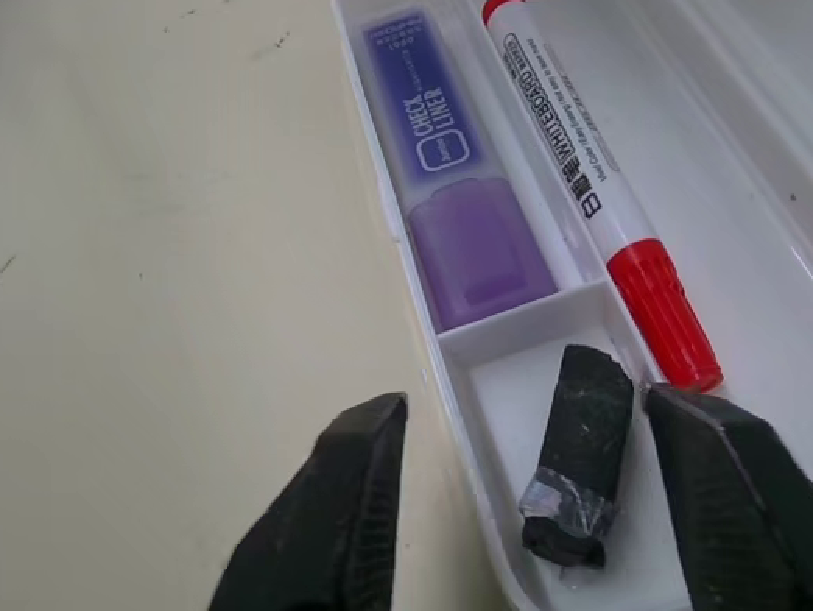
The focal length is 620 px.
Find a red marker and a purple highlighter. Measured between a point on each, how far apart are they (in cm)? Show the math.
Red marker: at (640, 267), depth ≈ 12.8 cm
Purple highlighter: at (482, 265), depth ≈ 13.3 cm
Gap across the image ≈ 3.3 cm
Depth gap = 13.3 - 12.8 = 0.5 cm
Straight-line distance = √(gap across the image² + depth gap²) = √(3.3² + 0.5²) = 3.3 cm
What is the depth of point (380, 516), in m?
0.08
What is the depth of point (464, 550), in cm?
11.6
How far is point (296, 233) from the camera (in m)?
0.17
